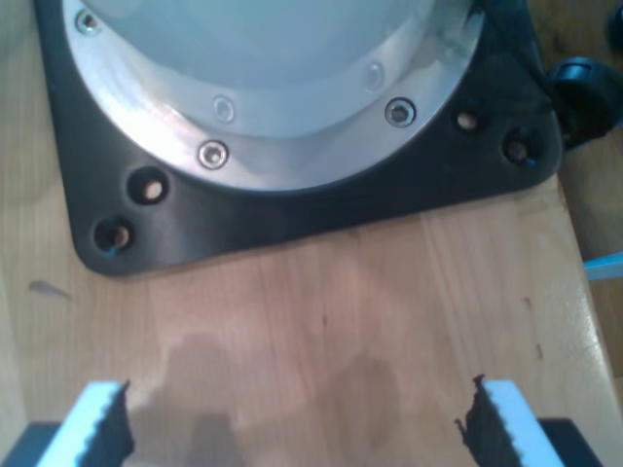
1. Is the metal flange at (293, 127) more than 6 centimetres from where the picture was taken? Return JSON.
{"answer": true}
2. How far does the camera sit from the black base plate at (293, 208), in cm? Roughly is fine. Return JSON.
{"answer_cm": 16}
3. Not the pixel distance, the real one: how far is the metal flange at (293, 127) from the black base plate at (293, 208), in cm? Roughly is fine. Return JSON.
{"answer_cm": 4}
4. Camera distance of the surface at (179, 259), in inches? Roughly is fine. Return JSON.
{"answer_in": 7}
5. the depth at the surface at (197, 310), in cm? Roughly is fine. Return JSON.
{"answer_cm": 17}
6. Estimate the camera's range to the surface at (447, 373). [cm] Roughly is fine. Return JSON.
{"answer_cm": 17}
